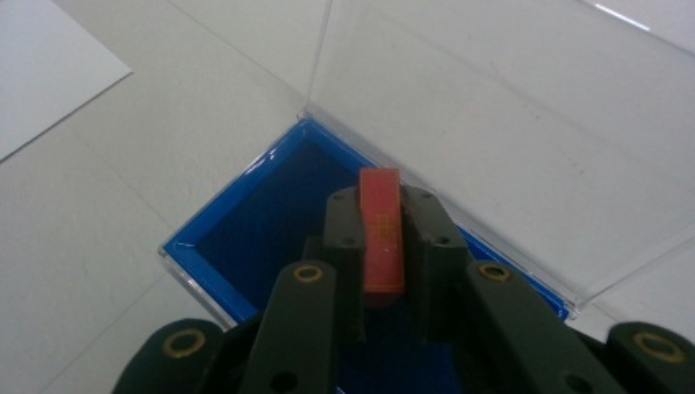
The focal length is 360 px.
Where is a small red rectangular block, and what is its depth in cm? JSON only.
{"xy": [379, 179], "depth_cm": 10.3}
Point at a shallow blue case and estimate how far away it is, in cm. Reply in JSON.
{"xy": [240, 240], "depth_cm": 14.0}
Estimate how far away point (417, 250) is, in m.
0.080
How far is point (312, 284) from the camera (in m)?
0.068
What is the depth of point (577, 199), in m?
0.165
